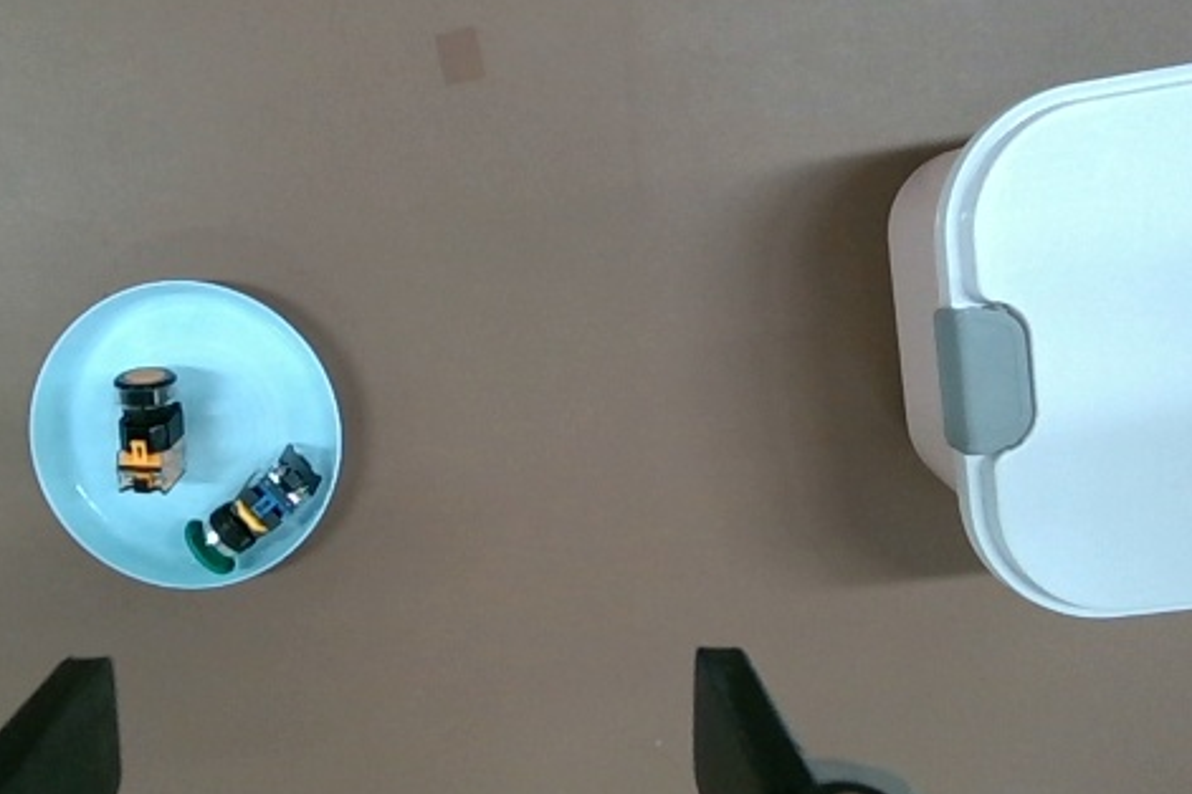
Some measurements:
the light blue plate est. width ... 7.3 inches
